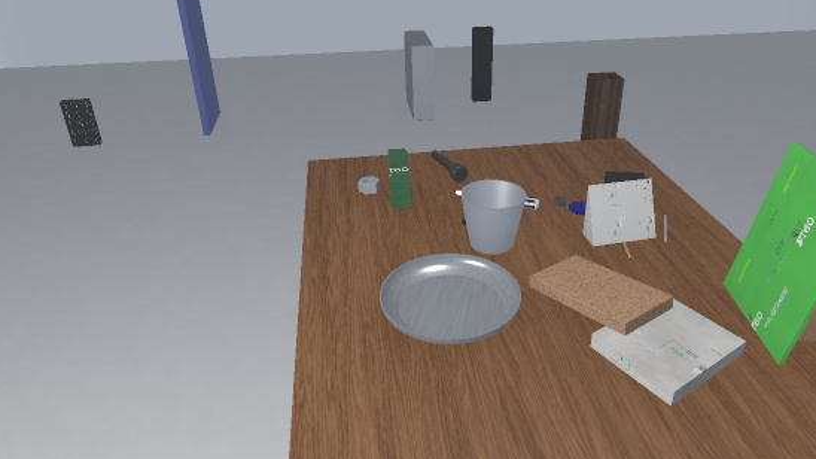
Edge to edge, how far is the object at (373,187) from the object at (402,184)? 1.7 centimetres
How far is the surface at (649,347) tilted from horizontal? 0 deg
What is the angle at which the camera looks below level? 31 deg
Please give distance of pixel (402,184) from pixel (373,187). 8.3 centimetres
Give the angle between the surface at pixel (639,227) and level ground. 66 deg
